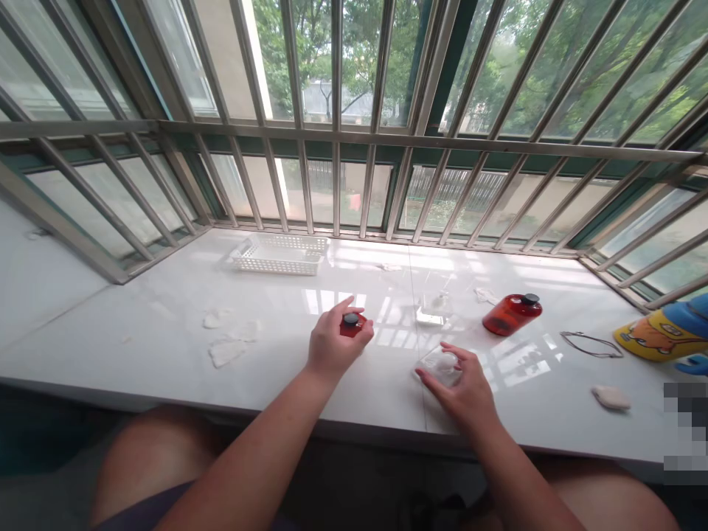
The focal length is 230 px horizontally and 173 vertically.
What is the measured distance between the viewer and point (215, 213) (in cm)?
92.4

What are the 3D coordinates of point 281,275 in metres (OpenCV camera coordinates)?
(-0.220, 0.039, 0.702)

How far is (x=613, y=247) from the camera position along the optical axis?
0.765 metres

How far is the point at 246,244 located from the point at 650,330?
103.2 cm

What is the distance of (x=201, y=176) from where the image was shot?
0.803 meters

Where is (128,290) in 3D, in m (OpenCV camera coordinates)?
(-0.606, 0.090, 0.621)

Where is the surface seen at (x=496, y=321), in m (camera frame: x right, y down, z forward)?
(0.346, 0.180, 0.551)

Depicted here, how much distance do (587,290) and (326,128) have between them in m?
1.055

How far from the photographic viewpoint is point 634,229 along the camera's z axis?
27.82 inches

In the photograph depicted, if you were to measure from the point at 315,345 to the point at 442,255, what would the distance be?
614 mm

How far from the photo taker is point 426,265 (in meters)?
0.747

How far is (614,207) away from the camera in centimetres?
70.6

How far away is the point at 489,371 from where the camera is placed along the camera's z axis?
1.353m

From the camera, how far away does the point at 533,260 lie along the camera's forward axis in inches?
32.39

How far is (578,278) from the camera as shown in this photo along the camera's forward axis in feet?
2.592

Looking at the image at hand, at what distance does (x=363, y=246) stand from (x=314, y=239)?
0.642ft
